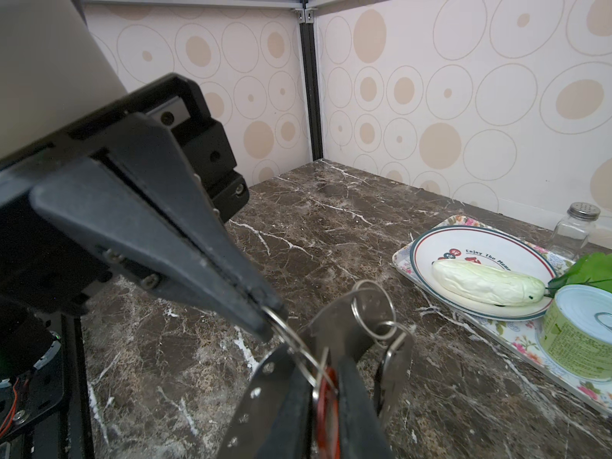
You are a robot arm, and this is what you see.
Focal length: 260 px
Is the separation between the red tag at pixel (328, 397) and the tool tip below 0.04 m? Yep.
